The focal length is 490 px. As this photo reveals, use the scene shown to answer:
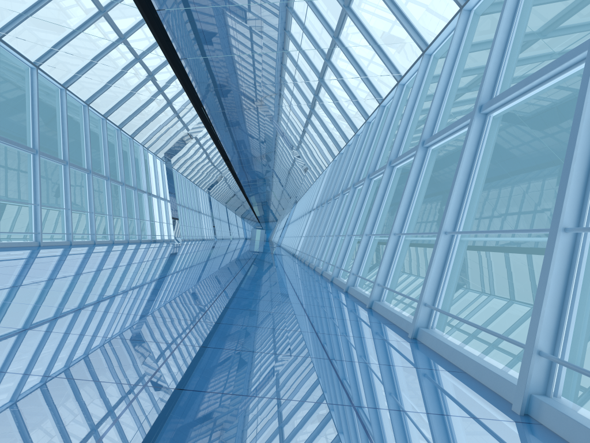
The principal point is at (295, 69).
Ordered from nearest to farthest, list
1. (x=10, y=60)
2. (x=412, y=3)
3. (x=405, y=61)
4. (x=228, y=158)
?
(x=412, y=3), (x=405, y=61), (x=228, y=158), (x=10, y=60)

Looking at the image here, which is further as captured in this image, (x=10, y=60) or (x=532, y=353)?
(x=10, y=60)

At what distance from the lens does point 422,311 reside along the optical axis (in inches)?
176

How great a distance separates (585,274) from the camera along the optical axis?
1339 inches

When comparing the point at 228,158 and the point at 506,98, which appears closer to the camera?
the point at 506,98

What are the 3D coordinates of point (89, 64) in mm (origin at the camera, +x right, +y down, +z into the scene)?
(-4663, -100, 11074)

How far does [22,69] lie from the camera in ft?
123

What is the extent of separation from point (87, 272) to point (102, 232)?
86.3 ft

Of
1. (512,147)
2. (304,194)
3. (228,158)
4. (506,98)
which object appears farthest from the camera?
(512,147)

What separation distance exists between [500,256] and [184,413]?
102ft

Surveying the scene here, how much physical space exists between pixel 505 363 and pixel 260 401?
107ft

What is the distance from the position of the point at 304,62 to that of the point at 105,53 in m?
3.94

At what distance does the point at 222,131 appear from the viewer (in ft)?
48.4

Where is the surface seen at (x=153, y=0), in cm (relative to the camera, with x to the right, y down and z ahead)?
(-189, -92, 653)

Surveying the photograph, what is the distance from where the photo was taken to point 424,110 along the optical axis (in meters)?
29.1

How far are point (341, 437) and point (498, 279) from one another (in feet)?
101

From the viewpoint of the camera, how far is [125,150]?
37.5 m

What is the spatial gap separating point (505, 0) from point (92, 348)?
5.13 metres

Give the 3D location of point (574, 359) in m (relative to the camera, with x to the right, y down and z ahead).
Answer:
(18.29, 18.92, 31.89)

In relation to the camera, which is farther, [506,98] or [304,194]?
[304,194]

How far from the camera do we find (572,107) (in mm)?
39920

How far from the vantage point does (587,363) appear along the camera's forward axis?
1274 inches

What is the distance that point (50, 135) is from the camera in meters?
33.2
